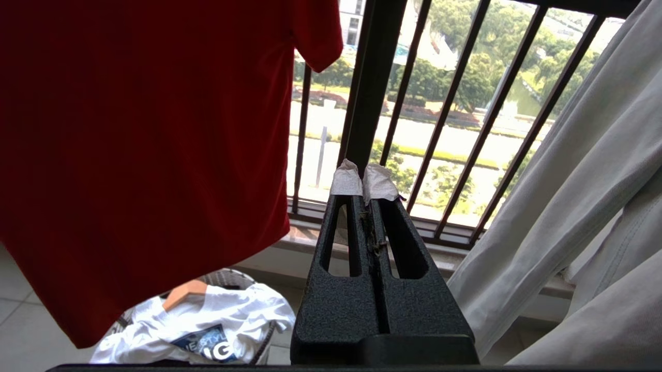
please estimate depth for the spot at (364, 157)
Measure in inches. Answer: 40.7 inches.
